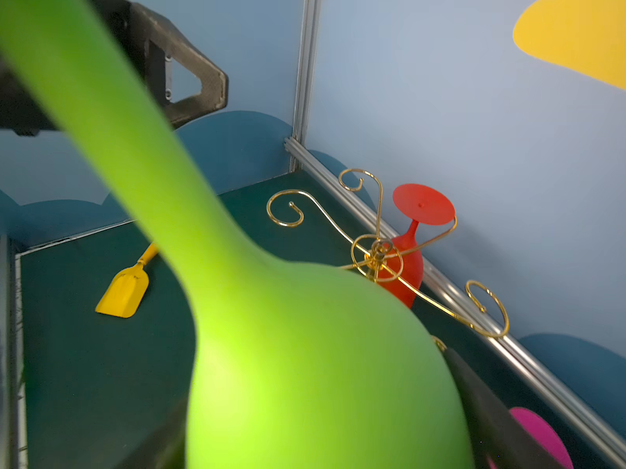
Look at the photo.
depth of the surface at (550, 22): 338 mm
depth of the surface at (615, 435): 414 mm
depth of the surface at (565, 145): 369 mm
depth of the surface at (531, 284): 472 mm
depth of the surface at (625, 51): 294 mm
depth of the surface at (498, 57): 400 mm
